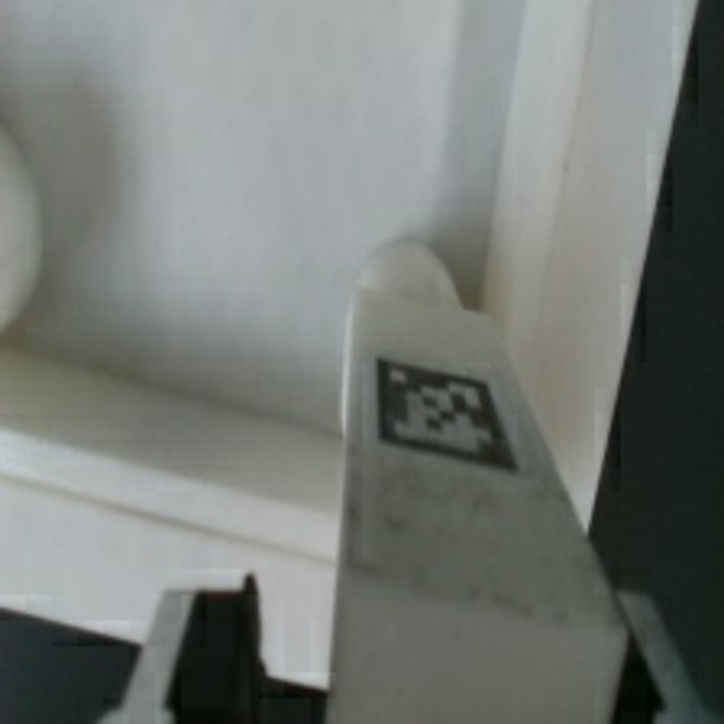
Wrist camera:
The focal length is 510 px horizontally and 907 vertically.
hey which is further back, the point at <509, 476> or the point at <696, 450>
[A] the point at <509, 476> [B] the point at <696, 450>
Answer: B
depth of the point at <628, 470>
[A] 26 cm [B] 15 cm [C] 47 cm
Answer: B
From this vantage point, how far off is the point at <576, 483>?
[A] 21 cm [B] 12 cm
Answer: B
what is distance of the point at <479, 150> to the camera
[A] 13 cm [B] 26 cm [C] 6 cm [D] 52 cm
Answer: A
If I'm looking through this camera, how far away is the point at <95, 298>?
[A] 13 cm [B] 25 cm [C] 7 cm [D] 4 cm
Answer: A
